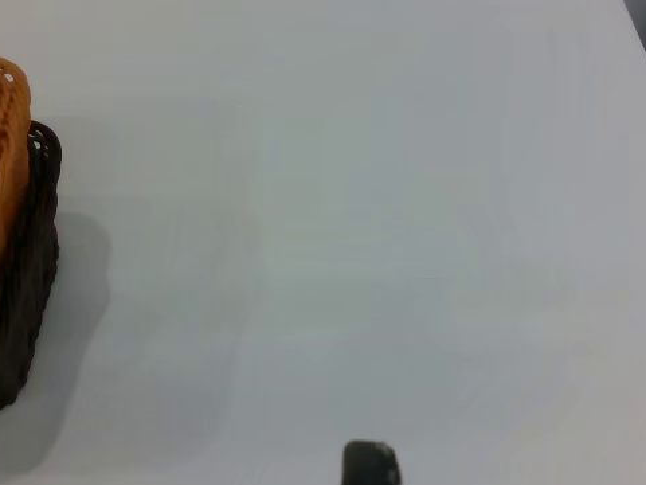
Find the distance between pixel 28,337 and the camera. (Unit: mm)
Approximately 497mm.
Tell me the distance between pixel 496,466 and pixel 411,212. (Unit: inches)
About 7.5in, straight-line.
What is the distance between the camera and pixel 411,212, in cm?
Roughly 58.8cm.
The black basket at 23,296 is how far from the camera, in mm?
It's 459mm away.
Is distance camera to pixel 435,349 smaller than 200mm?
nope
